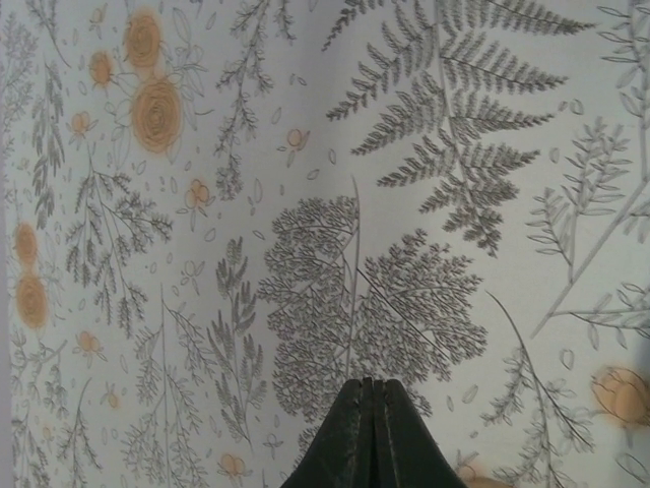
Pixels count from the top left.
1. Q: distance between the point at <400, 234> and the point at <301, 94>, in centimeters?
7.7 centimeters
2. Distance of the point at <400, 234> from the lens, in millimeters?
177 millimeters
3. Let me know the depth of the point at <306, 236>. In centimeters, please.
20.1 centimeters
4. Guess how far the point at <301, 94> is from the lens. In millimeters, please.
196 millimeters
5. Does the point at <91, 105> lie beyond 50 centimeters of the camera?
No
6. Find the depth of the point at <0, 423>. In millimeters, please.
364 millimeters
